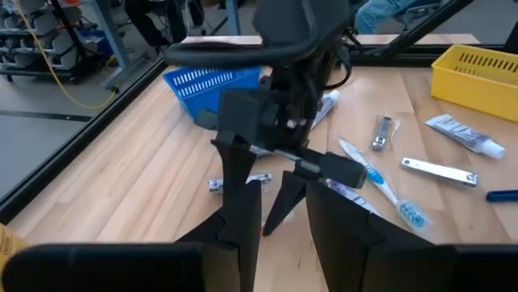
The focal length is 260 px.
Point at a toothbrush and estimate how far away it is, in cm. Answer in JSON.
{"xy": [413, 215], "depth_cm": 28.0}
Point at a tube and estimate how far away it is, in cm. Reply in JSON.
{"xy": [475, 141], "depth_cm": 34.5}
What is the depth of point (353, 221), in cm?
6.9
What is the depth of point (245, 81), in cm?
46.1
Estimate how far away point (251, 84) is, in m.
0.470
